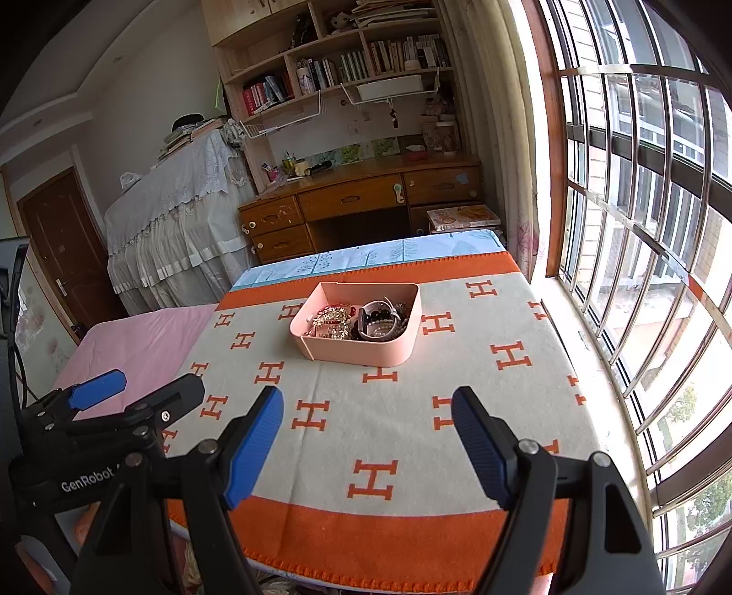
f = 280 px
Q: For this image, determine the depth of point <449, 117>.
A. 51.3 centimetres
B. 77.9 centimetres
C. 118.2 centimetres
A: C
Q: Figure out whether point <214, 427> or point <273, 460> is nearer the camera.
A. point <214, 427>
B. point <273, 460>
A: B
Q: In the actual world, point <214, 427> is how far from point <437, 252>?
A. 52.3 centimetres
B. 25.7 centimetres
C. 36.7 centimetres
D. 74.6 centimetres
A: A
Q: From where the camera sits, does point <437, 252> lie nearer than point <478, 202>?
A. Yes
B. No
A: A
Q: How far do you reckon point <599, 225> is from point <273, 460>?
A. 37.0 centimetres
B. 52.2 centimetres
C. 73.9 centimetres
D. 104.4 centimetres
A: D
Q: Depth to point <598, 377>, please.
A. 583.6 centimetres
B. 57.7 centimetres
C. 124.8 centimetres
D. 269.9 centimetres
A: B
Q: How far back from the lens is point <599, 225>?
A. 40.3 centimetres
B. 64.0 centimetres
A: B
